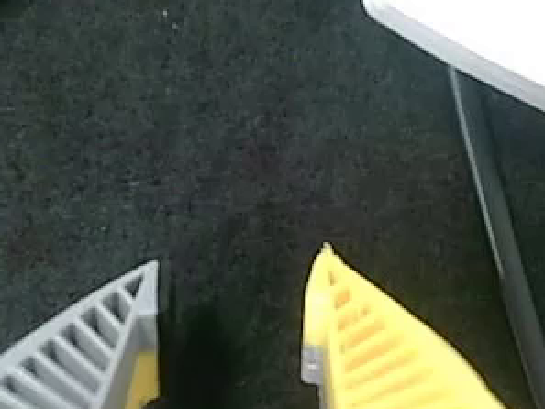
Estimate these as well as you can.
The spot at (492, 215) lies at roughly 14.0 cm from the camera.
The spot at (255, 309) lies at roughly 14.0 cm from the camera.
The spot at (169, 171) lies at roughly 14.0 cm from the camera.
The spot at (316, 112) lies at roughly 14.1 cm from the camera.
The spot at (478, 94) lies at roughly 14.1 cm from the camera.
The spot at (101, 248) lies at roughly 13.9 cm from the camera.
